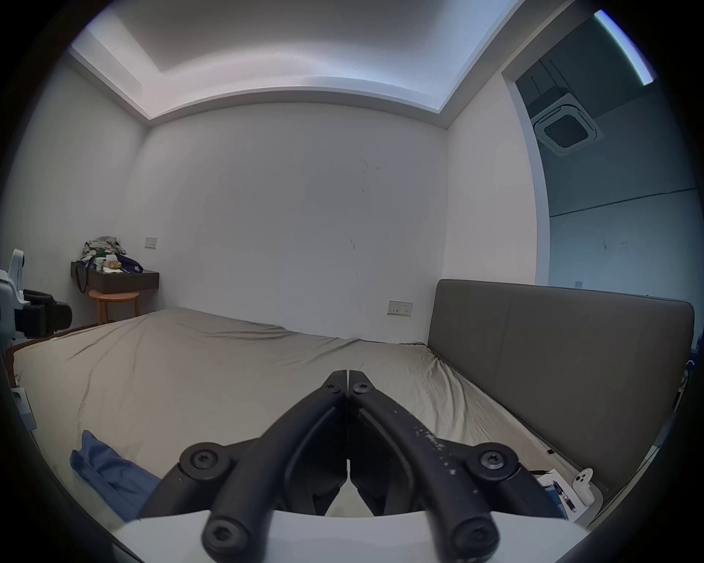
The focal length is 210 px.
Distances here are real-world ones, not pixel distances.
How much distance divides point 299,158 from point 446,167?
1156 millimetres

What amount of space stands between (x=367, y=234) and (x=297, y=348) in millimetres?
861

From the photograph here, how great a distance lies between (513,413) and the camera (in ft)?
1.698

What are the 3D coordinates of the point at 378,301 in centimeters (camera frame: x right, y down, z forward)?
(18.3, 12.9, 141.9)

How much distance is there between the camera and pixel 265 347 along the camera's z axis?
101.1 centimetres

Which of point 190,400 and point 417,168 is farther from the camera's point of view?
point 417,168

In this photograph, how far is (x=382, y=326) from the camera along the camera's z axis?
142.8 centimetres

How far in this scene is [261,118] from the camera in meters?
1.286

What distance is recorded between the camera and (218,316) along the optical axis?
52.04 inches

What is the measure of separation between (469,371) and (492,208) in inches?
34.29

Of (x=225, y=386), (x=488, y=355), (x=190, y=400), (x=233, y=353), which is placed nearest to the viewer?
(x=190, y=400)

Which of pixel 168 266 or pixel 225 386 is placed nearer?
pixel 225 386

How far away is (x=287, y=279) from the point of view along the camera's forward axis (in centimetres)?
136.8

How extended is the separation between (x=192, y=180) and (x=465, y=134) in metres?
2.189

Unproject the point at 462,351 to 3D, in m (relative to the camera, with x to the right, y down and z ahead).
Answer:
(0.587, 0.368, 0.967)

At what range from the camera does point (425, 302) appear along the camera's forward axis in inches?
56.74

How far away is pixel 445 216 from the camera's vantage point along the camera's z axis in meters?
1.430

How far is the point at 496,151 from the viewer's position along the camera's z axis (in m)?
0.837

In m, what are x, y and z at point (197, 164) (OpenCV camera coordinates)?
(-1.322, -1.008, 1.256)

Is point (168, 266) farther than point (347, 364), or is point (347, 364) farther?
point (168, 266)

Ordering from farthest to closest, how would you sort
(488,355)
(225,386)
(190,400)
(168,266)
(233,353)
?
(168,266) > (233,353) > (488,355) > (225,386) > (190,400)

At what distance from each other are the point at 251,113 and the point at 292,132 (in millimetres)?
504

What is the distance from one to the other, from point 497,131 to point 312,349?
5.472 ft
